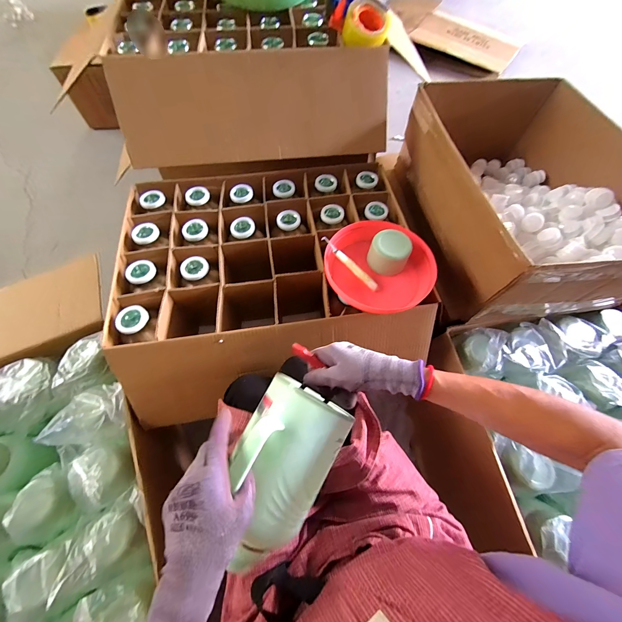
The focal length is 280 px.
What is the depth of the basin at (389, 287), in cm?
60.8
